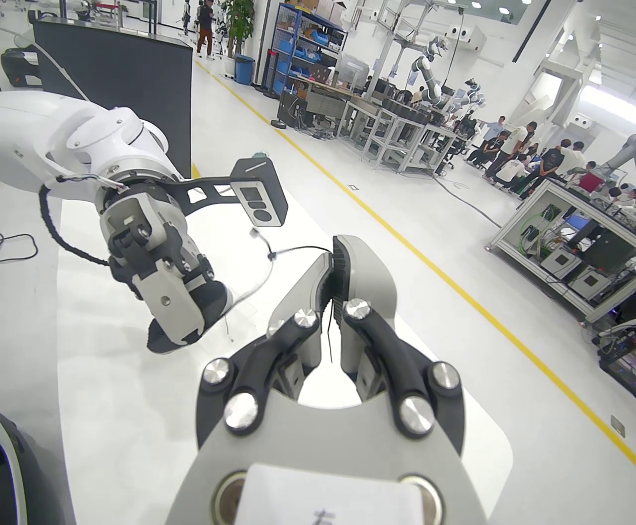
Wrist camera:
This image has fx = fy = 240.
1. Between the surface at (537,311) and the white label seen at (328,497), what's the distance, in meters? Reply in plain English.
From the surface at (537,311) to the white label seen at (328,497) it is 2.952m.
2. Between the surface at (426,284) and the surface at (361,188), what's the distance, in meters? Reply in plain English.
From the surface at (426,284) to the surface at (361,188) it is 1.539m.
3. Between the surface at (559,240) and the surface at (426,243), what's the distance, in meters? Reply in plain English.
From the surface at (559,240) to the surface at (426,243) it is 1.310m.
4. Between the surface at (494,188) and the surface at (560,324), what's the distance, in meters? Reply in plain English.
From the surface at (494,188) to the surface at (560,324) it is 3.802m.
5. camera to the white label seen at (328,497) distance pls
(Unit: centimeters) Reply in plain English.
Seen from the camera, the white label seen at (328,497) lies at a depth of 4.1cm.
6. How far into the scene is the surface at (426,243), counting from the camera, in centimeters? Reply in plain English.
Measured from the camera, the surface at (426,243) is 245.7cm away.
